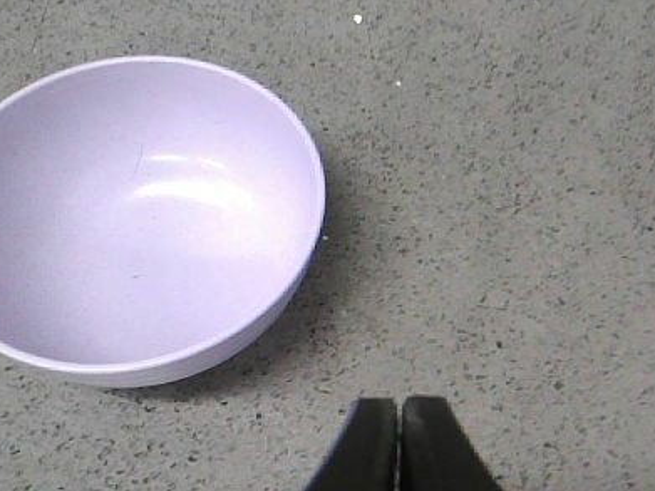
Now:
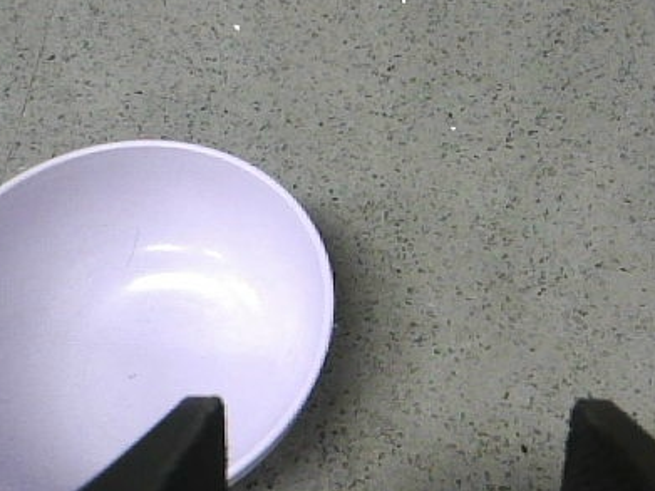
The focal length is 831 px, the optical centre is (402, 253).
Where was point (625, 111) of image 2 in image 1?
[597, 58]
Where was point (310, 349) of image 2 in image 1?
[304, 234]
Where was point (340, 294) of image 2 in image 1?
[330, 209]
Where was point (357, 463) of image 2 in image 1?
[345, 354]
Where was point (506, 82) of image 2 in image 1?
[486, 31]
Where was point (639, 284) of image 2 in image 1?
[606, 205]
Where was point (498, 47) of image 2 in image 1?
[479, 1]
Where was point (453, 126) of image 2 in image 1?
[436, 68]
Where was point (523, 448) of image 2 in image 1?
[498, 343]
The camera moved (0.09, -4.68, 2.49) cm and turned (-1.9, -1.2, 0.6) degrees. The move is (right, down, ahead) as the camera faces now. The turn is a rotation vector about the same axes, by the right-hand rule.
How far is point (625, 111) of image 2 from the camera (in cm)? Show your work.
In image 1: (597, 58)
Lens distortion: small
With the camera's turn undone = (597, 58) rotated by (1.9, 1.2, -0.6) degrees = (615, 25)
Shift in y = 25 - 111 = -86 px
Pixels from centre = 25 - 253 = -228 px
Depth = (focal length * move down - pixels from centre * move ahead) / shift = (831 * (-4.68) - (-228) * 2.49) / (-86) = (-3889.08 - (-567.72)) / (-86) = -3321.36 / (-86) = 38.6 cm
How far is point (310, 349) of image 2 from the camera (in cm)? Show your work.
In image 1: (304, 234)
Lens distortion: small
With the camera's turn undone = (304, 234) rotated by (1.9, 1.2, -0.6) degrees = (321, 207)
Shift in y = 207 - 349 = -142 px
Pixels from centre = 207 - 253 = -46 px
Depth = (focal length * move down - pixels from centre * move ahead) / shift = (831 * (-4.68) - (-46) * 2.49) / (-142) = (-3889.08 - (-114.54)) / (-142) = -3774.54 / (-142) = 26.6 cm
